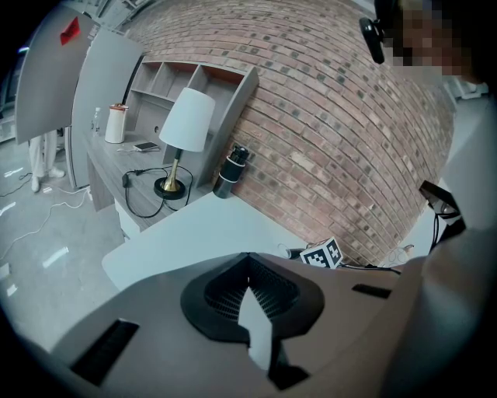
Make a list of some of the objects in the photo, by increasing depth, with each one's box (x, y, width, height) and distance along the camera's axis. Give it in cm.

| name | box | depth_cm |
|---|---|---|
| white table lamp | [155, 88, 60, 112] | 28.8 |
| black thermos bottle | [214, 145, 35, 53] | 47.9 |
| smartphone | [134, 141, 25, 10] | 58.4 |

